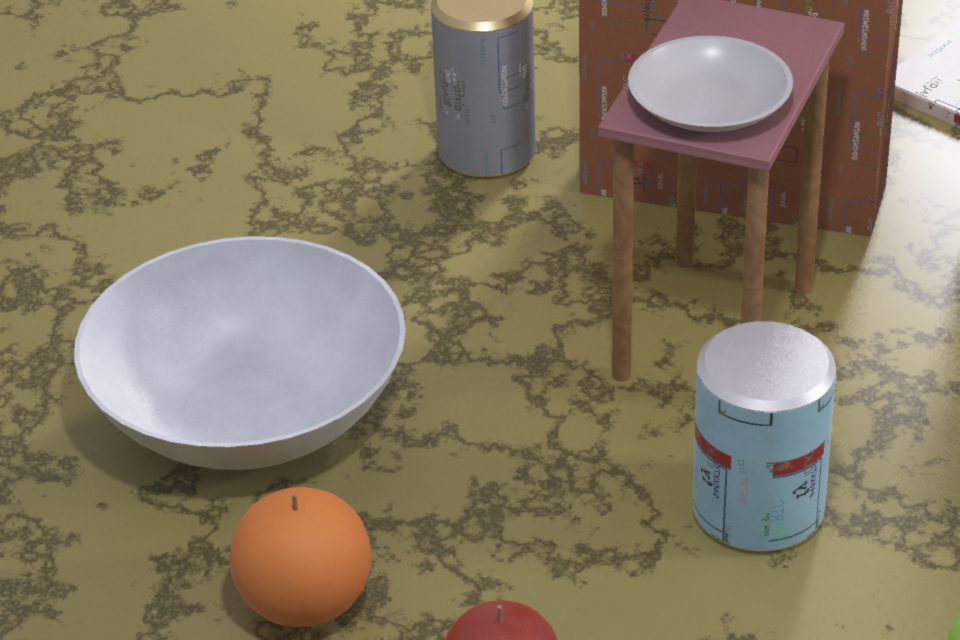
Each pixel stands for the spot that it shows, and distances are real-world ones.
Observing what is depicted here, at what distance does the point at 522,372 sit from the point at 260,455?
19.5 cm

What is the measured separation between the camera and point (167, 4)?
1811mm

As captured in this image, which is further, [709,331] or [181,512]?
[709,331]

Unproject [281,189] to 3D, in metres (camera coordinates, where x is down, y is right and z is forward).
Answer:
(-0.087, -0.132, 1.624)

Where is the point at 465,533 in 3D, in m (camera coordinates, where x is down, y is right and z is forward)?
(0.119, -0.008, 1.363)

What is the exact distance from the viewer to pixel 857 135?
1519 millimetres

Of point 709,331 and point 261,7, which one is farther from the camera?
point 261,7

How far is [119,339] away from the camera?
1.45m

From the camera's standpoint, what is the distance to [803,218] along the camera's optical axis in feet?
4.87

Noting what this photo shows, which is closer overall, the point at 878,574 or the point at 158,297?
the point at 878,574

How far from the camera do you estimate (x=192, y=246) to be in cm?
148.0

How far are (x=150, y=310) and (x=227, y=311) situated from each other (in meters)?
0.05

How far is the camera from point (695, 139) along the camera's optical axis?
1326 mm

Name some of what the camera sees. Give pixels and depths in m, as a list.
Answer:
- bowl [710, 83]: 1.360 m

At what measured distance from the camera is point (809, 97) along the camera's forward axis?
143.1 cm

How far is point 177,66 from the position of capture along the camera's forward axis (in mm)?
1745

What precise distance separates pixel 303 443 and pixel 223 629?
0.11 meters

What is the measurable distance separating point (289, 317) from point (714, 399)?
31.4cm
